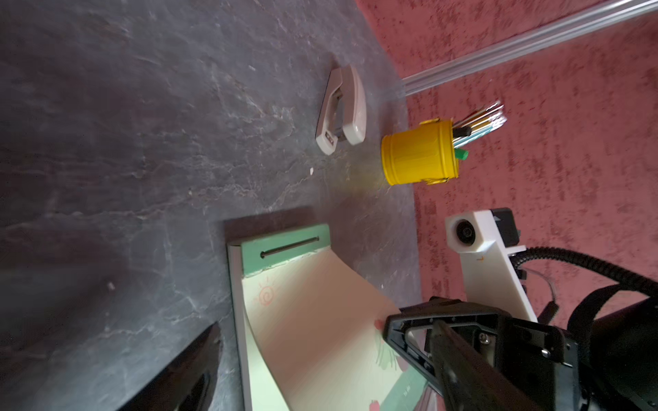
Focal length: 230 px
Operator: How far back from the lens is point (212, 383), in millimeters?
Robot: Along the camera's viewing axis, point (212, 383) is 88 millimeters out.
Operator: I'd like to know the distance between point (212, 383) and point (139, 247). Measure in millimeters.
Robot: The segment joining point (212, 383) and point (139, 247) has a length of 70 millimeters.
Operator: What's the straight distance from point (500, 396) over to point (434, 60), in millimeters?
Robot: Going straight from point (500, 396) to point (434, 60) covers 704 millimeters.
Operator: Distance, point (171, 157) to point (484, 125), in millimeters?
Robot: Measured in 3D, the distance from point (171, 157) to point (484, 125) is 430 millimeters.
